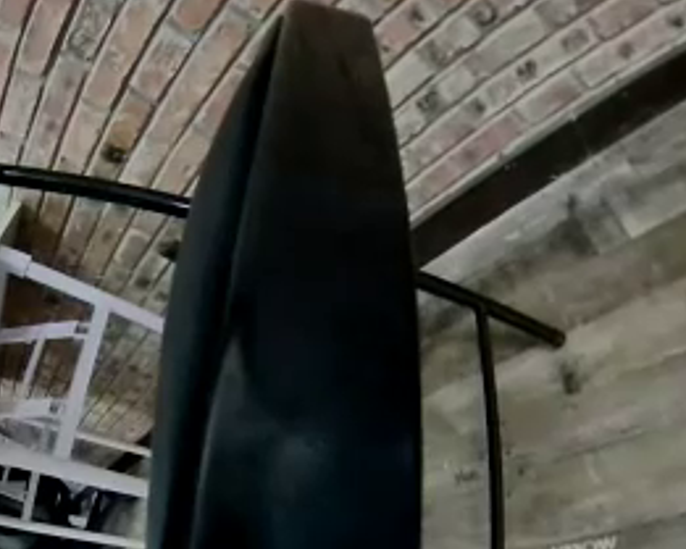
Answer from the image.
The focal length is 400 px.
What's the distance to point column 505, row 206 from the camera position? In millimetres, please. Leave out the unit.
787

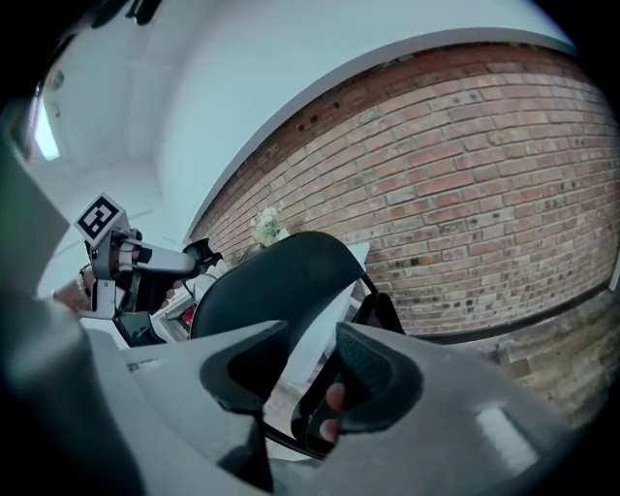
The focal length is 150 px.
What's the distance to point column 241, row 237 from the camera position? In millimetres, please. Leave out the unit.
1119

